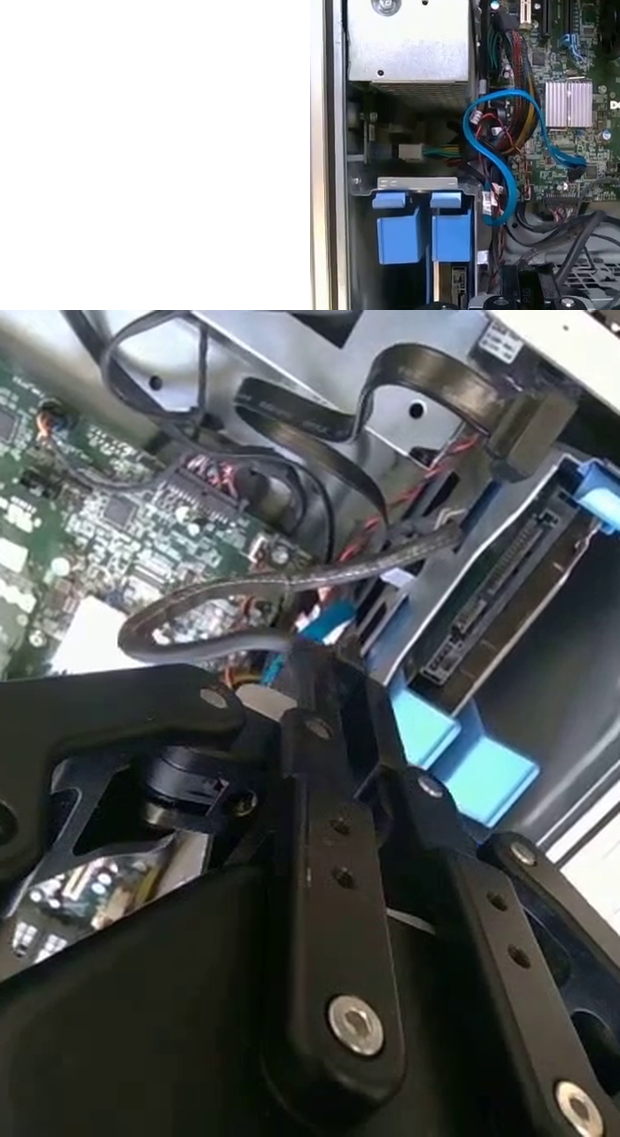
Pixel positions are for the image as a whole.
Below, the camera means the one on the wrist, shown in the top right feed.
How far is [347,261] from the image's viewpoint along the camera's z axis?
0.185 m

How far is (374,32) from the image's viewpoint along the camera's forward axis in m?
0.187

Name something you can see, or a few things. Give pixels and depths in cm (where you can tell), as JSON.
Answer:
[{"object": "small finned heatsink", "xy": [569, 104], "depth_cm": 31.7}, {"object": "disk", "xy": [451, 237], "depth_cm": 19.3}, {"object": "open computer case", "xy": [339, 132], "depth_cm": 18.2}, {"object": "silver power supply box", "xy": [408, 36], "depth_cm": 18.6}, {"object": "looped blue cable", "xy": [512, 191]}]

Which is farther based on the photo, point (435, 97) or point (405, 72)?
point (435, 97)

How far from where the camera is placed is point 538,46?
1.067ft

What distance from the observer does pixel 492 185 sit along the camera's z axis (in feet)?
0.921

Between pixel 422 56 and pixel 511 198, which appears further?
pixel 511 198

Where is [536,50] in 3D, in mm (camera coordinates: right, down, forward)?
(66, -97, 325)

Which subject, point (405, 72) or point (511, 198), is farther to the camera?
point (511, 198)

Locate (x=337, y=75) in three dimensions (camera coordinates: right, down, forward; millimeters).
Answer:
(-63, -39, 183)

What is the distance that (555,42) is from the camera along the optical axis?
1.066ft

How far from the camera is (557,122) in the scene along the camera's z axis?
319 millimetres

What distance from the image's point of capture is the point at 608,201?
1.064 ft

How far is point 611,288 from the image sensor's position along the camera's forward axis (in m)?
0.264

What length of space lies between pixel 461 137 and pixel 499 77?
7.2cm

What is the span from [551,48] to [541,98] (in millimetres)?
48

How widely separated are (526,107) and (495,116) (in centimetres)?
3.5

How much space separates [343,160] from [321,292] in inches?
8.92
